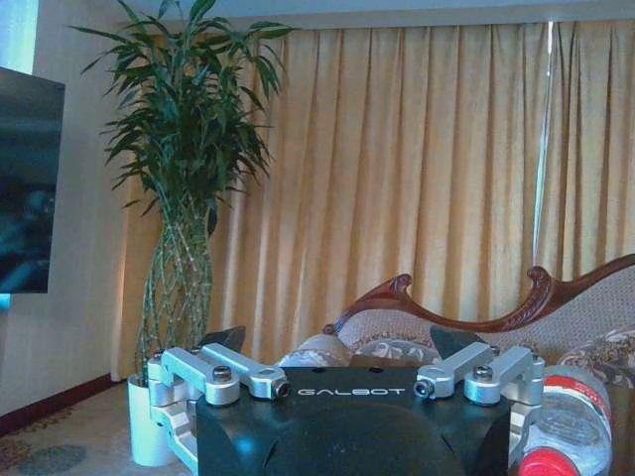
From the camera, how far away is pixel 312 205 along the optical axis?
232.8 cm

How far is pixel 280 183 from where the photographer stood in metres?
2.364

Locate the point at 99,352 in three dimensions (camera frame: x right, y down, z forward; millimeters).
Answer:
(-1353, 672, 2369)

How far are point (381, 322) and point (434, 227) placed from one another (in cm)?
78.8

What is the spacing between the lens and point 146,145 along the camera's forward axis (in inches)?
68.04

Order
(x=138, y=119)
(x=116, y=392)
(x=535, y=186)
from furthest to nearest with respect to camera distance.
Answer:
(x=116, y=392)
(x=535, y=186)
(x=138, y=119)

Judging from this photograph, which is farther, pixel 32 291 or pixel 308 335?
pixel 308 335

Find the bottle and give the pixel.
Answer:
(566, 421)

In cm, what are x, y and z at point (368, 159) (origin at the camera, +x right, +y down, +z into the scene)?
(28.3, -49.1, 228.0)

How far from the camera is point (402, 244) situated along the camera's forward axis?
2222 millimetres

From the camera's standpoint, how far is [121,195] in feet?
8.045

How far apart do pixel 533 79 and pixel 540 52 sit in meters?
0.160

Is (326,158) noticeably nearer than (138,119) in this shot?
No

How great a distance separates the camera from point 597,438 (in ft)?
0.946

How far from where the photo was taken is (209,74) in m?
1.869

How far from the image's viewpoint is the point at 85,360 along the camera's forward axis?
7.442ft

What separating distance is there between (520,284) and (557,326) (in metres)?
0.532

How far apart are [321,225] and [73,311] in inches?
58.28
